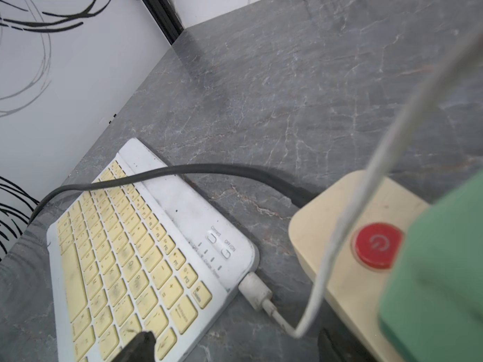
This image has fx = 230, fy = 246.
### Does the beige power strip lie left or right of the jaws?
Right

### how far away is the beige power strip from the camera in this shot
~0.079 m

